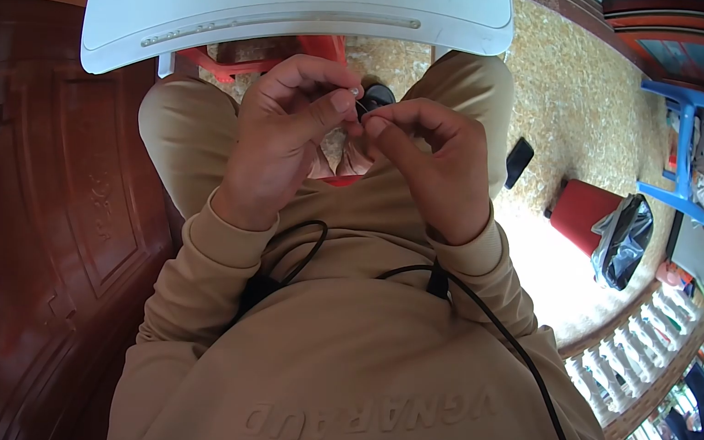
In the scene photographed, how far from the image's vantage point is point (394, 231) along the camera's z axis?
1.151 feet

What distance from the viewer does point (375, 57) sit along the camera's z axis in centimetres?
69.3

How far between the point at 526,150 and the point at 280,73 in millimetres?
923

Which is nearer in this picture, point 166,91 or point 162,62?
point 166,91

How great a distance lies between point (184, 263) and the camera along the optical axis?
21.3 centimetres

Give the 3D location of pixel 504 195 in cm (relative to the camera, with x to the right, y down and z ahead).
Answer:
(53.4, -8.4, 87.7)

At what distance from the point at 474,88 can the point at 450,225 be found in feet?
0.83

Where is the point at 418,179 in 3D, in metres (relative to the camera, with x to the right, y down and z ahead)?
(0.045, -0.027, 0.185)

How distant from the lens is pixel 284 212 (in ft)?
1.26

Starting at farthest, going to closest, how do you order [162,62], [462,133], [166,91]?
[162,62] > [166,91] > [462,133]

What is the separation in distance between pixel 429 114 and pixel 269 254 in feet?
0.84

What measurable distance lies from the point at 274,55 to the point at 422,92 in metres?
0.51

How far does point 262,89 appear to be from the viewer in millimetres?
178

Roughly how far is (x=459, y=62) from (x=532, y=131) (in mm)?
656

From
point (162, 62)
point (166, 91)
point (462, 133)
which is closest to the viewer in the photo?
point (462, 133)

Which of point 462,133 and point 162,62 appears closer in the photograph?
point 462,133

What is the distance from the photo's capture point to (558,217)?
834 millimetres

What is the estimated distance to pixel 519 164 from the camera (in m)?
0.83

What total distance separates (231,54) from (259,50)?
3.36 inches

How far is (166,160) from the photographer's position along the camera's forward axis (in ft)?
1.08

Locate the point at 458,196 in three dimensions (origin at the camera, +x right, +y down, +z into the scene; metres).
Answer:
(0.074, -0.017, 0.185)

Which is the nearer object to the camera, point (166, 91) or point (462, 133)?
point (462, 133)

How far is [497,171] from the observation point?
1.219ft
